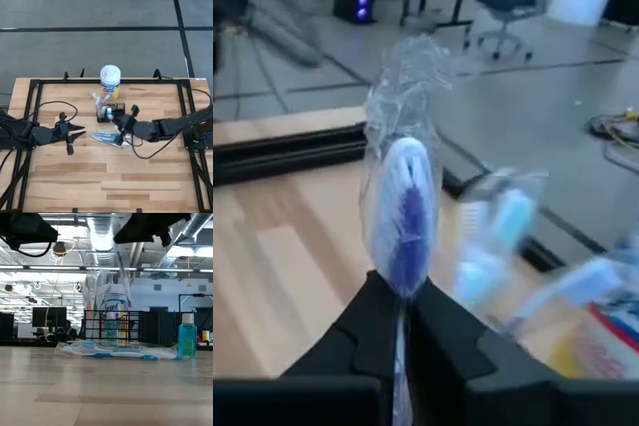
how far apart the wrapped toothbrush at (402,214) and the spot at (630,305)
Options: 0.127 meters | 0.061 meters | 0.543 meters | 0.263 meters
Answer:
0.263 meters
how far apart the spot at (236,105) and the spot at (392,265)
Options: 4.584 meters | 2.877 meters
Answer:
2.877 meters
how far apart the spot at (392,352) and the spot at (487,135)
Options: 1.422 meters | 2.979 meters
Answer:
2.979 meters
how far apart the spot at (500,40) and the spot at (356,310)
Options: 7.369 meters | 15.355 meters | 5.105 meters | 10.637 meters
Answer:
5.105 meters
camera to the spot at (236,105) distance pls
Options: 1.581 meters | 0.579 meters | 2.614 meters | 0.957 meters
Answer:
2.614 meters
